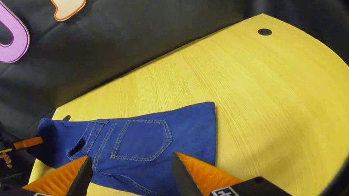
[request] Need depth of point (x=52, y=8) from the camera.
(A) 62 centimeters
(B) 32 centimeters
[reply] B
[request] which one closer to camera, point (x=239, y=20) or point (x=128, y=5)?
(A) point (x=128, y=5)
(B) point (x=239, y=20)
[reply] A
[request] please estimate depth for point (x=99, y=100)
(A) 31 centimeters
(B) 55 centimeters
[reply] B
[request] please estimate depth for point (x=150, y=37)
(A) 87 centimeters
(B) 52 centimeters
(C) 31 centimeters
[reply] B
[request] Point (x=130, y=22) — depth?
(A) 46 centimeters
(B) 27 centimeters
[reply] A
[request] Need depth of point (x=64, y=57) from the camera.
(A) 100 centimeters
(B) 46 centimeters
(C) 216 centimeters
(D) 469 centimeters
[reply] B
[request] Give me the direct distance from point (x=239, y=20) to point (x=64, y=57).
(A) 34 centimeters
(B) 157 centimeters
(C) 73 centimeters
(D) 16 centimeters
[reply] C
[request] Estimate the true distance between point (x=130, y=22) and point (x=128, y=5).
(A) 5 centimeters
(B) 7 centimeters
[reply] B
